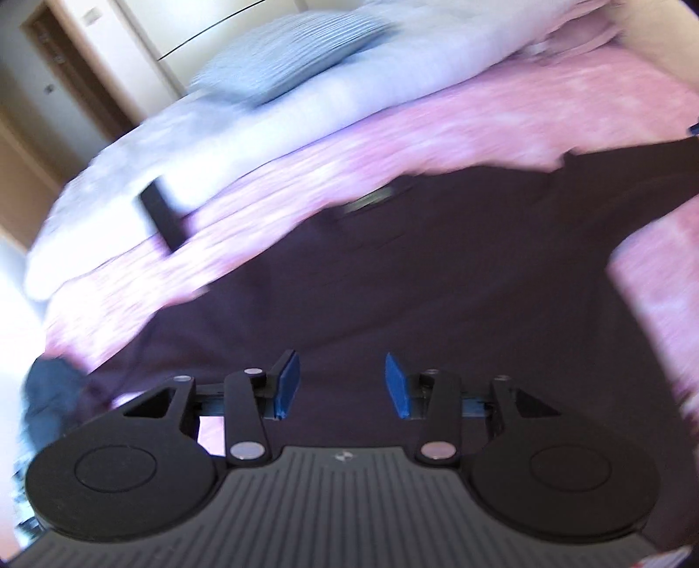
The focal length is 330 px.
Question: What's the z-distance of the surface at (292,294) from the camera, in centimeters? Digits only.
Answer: 41.6

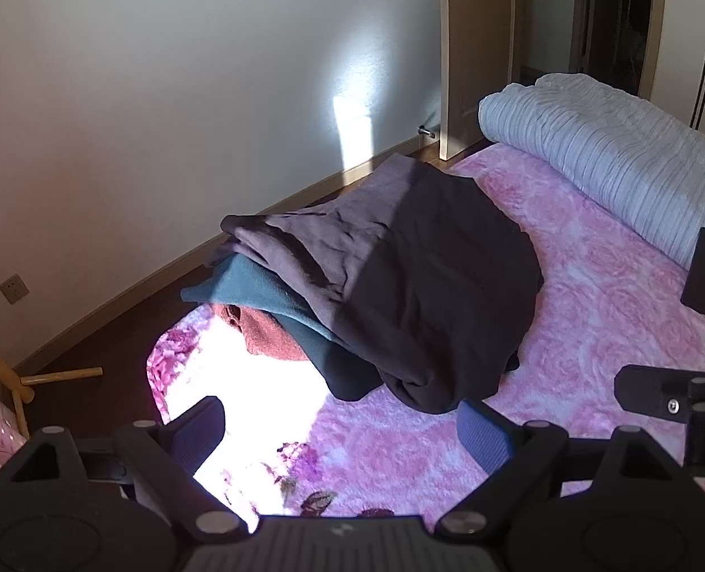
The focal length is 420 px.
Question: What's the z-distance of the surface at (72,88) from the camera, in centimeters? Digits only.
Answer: 96.6

